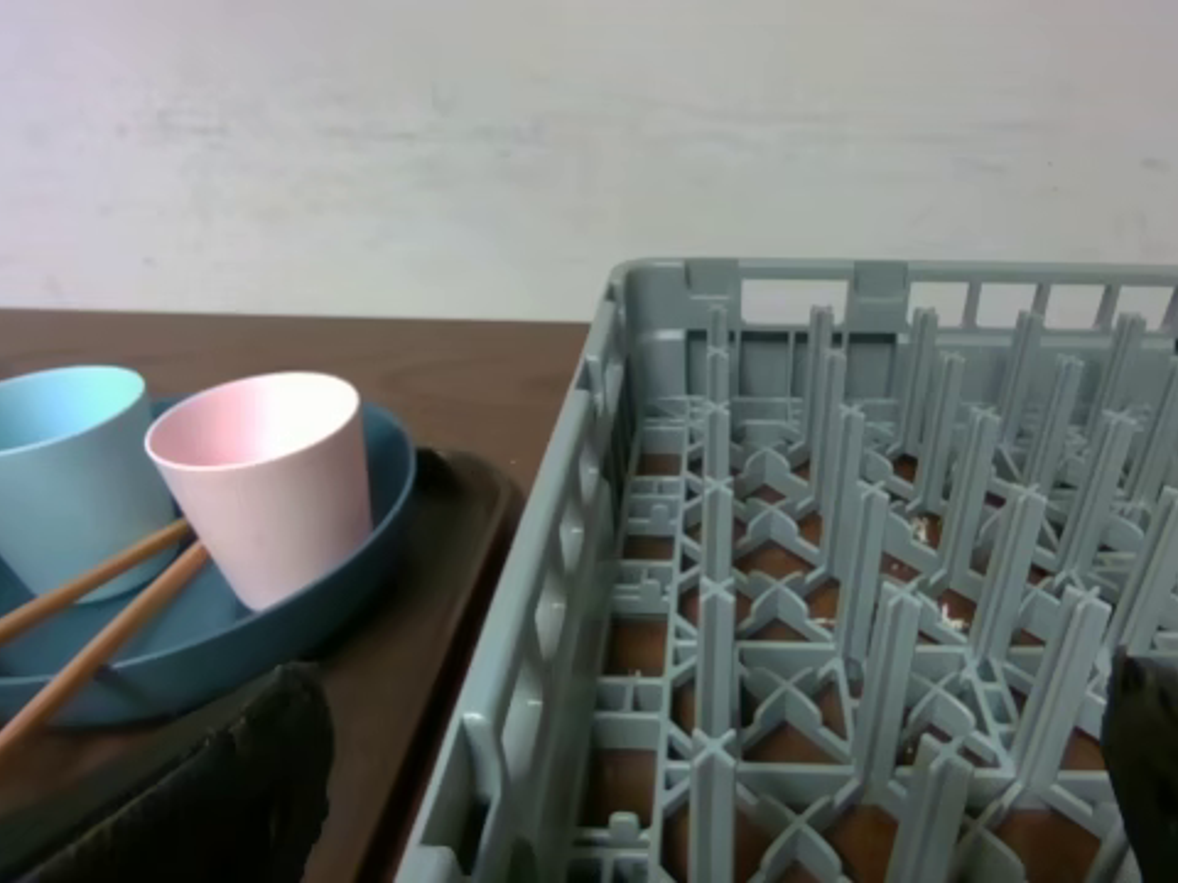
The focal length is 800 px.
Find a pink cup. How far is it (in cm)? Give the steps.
Pixel: (229, 477)
Opposite edges: (193, 524), (362, 424)
Size in the image = √((362 − 193)² + (524 − 424)²) = 196 px
True size ≈ 7.0 cm
Distance from the camera = focal length × true size ÷ size in the image = 800 × 7.0 ÷ 196 = 28.6 cm
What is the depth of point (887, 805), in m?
0.258
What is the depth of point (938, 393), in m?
0.410
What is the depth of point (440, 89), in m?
0.535
